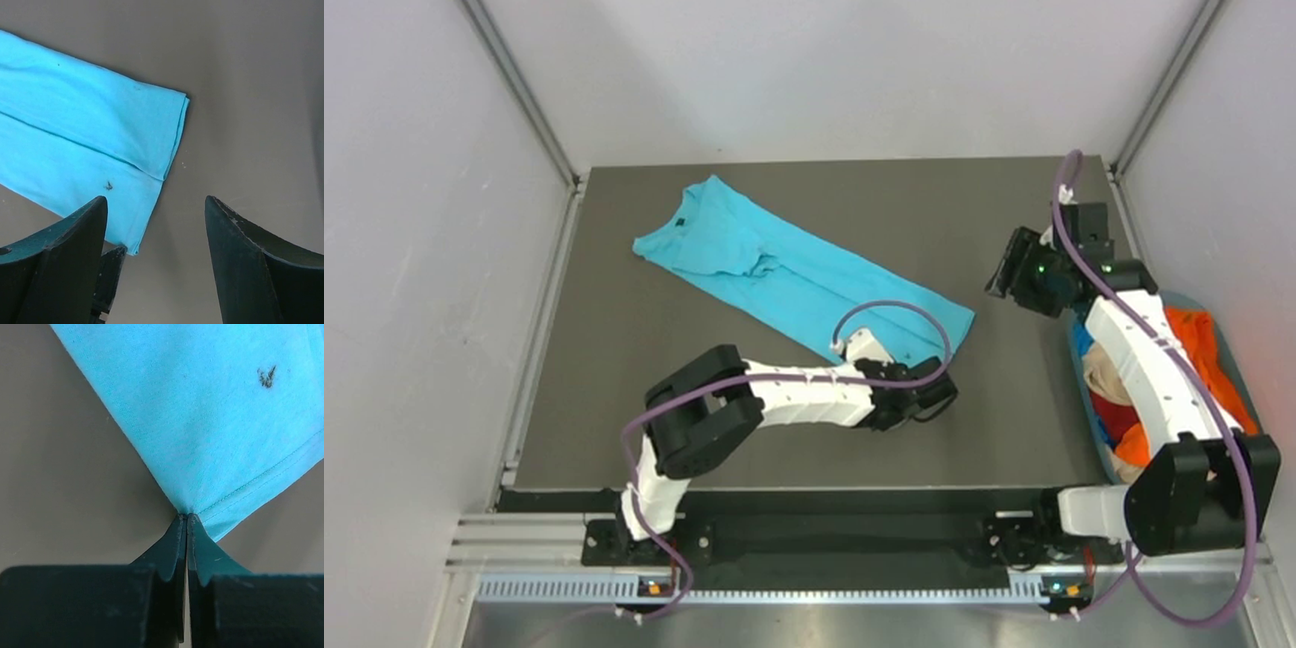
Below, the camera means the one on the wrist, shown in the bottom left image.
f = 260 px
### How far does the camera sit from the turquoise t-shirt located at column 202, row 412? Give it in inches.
About 5.0 in from the camera.

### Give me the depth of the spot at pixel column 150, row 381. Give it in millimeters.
It's about 114 mm away.

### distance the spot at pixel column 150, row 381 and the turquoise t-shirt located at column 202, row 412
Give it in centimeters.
Looks like 2.9 cm.

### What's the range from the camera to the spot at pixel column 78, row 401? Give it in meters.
Somewhere near 0.110 m.

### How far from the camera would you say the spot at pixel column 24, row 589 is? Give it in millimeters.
Depth: 34 mm.

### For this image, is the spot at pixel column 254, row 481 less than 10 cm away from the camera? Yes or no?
no

